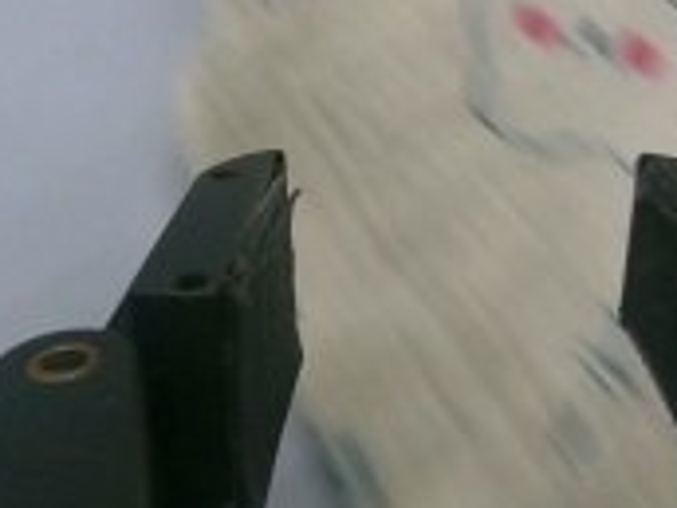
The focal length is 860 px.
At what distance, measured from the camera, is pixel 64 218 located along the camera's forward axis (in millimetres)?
155

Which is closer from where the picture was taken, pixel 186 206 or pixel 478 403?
pixel 186 206

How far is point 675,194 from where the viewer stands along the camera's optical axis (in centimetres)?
9.3

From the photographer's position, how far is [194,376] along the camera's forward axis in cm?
7.9

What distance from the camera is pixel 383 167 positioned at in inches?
6.17

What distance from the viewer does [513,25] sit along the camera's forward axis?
6.72 inches

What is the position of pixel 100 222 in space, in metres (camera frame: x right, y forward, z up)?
(-0.042, 0.154, 0.006)

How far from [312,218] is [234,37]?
45mm

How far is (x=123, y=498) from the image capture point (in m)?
0.06

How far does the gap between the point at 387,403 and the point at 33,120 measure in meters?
0.09

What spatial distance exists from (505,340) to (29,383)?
86 millimetres

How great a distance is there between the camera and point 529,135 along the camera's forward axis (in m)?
0.16

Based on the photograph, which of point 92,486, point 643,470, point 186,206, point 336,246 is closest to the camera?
point 92,486

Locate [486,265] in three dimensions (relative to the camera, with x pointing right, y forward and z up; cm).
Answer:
(2.6, 14.7, -0.2)

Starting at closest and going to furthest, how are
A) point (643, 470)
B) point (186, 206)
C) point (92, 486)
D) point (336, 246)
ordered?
point (92, 486)
point (186, 206)
point (643, 470)
point (336, 246)

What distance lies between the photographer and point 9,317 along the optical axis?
0.15 m

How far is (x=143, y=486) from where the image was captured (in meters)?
0.06

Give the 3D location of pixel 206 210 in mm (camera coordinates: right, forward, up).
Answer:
(-14, 94, 5)

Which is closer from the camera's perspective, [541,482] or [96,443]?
[96,443]

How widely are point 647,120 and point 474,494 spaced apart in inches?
3.09

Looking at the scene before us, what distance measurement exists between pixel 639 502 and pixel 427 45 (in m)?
0.09

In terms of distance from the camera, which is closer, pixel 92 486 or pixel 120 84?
pixel 92 486

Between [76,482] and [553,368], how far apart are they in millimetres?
92
